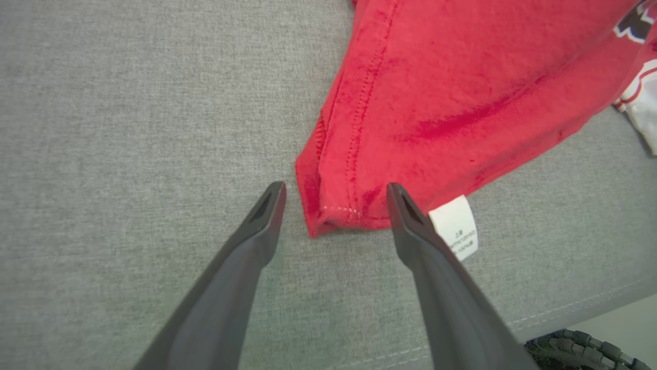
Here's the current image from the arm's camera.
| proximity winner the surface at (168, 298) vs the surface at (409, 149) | the surface at (168, 298) |
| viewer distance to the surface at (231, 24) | 140 mm |
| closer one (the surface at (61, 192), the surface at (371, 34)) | the surface at (61, 192) |
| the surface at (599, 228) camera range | 154 mm |
